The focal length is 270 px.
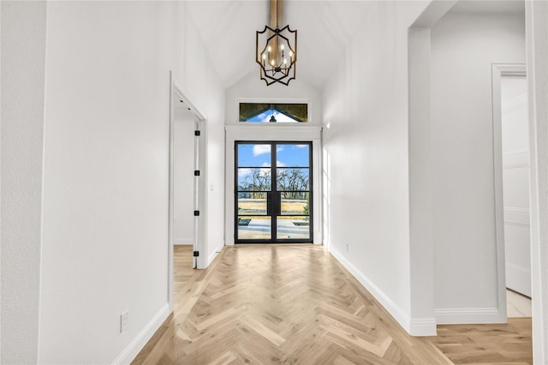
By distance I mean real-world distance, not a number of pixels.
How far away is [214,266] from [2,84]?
358 centimetres

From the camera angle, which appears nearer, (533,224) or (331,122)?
(533,224)

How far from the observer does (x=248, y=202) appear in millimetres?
5754

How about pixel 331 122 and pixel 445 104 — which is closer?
pixel 445 104

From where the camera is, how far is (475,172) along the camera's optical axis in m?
2.35

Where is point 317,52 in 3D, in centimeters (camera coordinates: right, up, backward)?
(74, 221, -469)

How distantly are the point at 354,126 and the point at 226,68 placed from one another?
2.62 metres

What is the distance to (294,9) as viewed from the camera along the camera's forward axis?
3943mm

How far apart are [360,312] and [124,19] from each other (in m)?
2.89

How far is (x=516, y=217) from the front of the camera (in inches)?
119

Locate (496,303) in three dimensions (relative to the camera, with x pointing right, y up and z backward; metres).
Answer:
(1.86, -1.02, -2.31)

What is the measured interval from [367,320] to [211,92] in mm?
3745

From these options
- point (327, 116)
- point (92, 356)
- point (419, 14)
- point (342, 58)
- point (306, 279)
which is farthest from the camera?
point (327, 116)

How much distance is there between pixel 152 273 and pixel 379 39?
3.04 m

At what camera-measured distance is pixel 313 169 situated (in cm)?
575

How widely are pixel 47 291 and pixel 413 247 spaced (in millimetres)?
2275

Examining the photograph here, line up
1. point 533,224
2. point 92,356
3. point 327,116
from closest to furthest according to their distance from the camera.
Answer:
point 533,224 < point 92,356 < point 327,116

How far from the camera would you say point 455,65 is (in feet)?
7.79

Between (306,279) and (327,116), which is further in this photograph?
(327,116)

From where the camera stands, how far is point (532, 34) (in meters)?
1.00

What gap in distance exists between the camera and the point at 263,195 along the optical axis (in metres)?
5.75

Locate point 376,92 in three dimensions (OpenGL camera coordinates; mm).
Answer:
(1074, 949, -2887)

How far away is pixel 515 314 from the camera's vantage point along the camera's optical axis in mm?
2438
